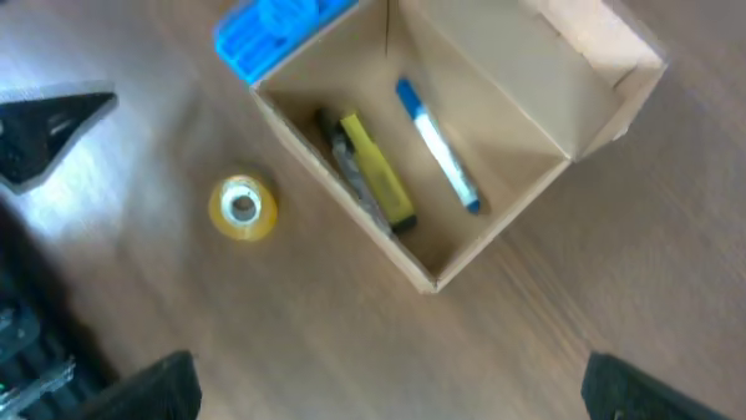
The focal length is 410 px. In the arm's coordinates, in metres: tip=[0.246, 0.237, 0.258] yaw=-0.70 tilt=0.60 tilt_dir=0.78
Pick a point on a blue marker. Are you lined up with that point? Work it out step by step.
Blue marker: pixel (437, 147)
Where the gripper would land if lowered vertically: (378, 312)
Offset right in the image ≈ 0.055 m
Offset up in the image ≈ 0.151 m
Image right, in the arm's axes = (cos(yaw), sin(yaw)) = (cos(-0.70), sin(-0.70)) = (0.765, -0.644)
Image up, in the arm's axes = (-sin(yaw), cos(yaw)) = (0.644, 0.765)
Move = offset right × image right + offset up × image up = 0.055 × (0.765, -0.644) + 0.151 × (0.644, 0.765) = (0.139, 0.080) m
Target = tip + move = (0.246, 0.237) + (0.139, 0.080) = (0.385, 0.317) m
Distance to move = √(0.139² + 0.080²) = 0.160 m
Lined up (within 0.02 m)? 0.160 ≥ 0.02, so no
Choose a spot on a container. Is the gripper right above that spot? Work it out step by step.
Container: pixel (498, 75)
Where the gripper would land if lowered vertically: (378, 312)
Offset right in the image ≈ 0.086 m
Offset up in the image ≈ 0.174 m
Image right, in the arm's axes = (cos(yaw), sin(yaw)) = (cos(-0.70), sin(-0.70)) = (0.765, -0.644)
Image up, in the arm's axes = (-sin(yaw), cos(yaw)) = (0.644, 0.765)
Move = offset right × image right + offset up × image up = 0.086 × (0.765, -0.644) + 0.174 × (0.644, 0.765) = (0.178, 0.078) m
Target = tip + move = (0.246, 0.237) + (0.178, 0.078) = (0.424, 0.315) m
Distance to move = √(0.178² + 0.078²) = 0.194 m
Lined up (within 0.02 m)? 0.194 ≥ 0.02, so no
